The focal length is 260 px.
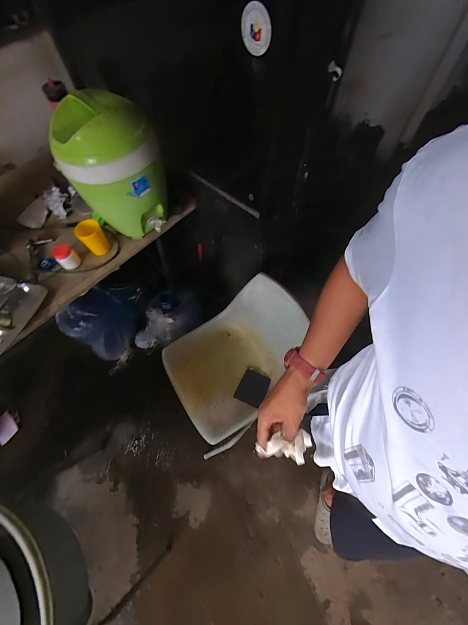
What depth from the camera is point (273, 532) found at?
3.768 feet

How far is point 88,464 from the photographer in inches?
49.98

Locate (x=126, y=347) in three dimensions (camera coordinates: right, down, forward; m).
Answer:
(-0.603, 0.194, 1.440)

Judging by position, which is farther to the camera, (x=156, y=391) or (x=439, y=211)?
(x=156, y=391)

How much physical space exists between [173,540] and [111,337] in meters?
0.96

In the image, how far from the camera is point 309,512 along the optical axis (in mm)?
1158

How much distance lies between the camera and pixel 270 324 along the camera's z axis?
97.7 cm

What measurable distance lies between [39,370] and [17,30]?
1.63 m

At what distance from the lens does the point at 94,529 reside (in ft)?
3.78

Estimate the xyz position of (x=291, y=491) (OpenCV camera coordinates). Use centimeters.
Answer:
(26.9, 83.4, 120.1)

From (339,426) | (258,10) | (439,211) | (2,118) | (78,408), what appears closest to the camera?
(439,211)

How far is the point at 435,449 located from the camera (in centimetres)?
24.3

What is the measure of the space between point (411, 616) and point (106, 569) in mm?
1255

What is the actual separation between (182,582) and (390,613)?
0.84 metres

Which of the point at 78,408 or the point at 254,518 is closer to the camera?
the point at 254,518

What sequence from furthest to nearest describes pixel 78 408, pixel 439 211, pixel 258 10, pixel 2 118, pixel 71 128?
pixel 78 408 → pixel 2 118 → pixel 71 128 → pixel 258 10 → pixel 439 211

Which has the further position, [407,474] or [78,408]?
[78,408]

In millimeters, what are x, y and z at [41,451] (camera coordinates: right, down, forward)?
(-936, 677, 1253)

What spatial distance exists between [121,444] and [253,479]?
0.69 meters

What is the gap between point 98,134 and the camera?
61.8cm

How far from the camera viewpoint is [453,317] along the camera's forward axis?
0.20 m

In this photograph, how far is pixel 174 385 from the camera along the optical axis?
3.557 ft

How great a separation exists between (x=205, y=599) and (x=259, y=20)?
1.82 metres
